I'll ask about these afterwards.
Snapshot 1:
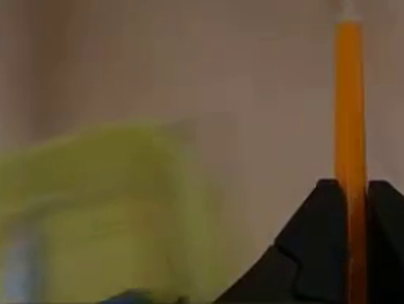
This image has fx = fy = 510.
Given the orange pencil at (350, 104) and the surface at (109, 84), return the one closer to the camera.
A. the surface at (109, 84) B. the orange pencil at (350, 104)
B

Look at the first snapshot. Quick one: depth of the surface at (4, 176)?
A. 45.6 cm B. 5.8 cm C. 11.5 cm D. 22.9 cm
D

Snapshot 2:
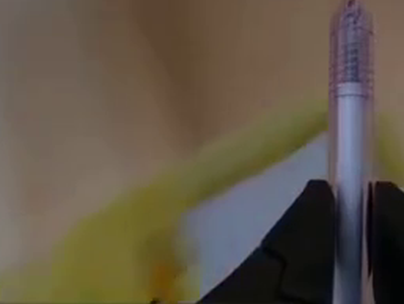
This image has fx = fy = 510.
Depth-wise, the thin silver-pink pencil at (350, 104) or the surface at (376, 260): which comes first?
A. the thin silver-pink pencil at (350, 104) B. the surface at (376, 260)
B

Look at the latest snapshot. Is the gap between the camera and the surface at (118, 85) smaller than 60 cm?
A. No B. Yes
B

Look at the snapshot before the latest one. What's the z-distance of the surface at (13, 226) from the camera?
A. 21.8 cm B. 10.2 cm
A

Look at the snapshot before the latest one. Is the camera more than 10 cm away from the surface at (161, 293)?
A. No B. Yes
B

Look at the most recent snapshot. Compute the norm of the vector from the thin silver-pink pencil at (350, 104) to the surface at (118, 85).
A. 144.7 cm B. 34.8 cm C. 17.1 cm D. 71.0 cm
C

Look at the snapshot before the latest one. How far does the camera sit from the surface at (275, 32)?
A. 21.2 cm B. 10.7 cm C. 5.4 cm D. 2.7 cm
A

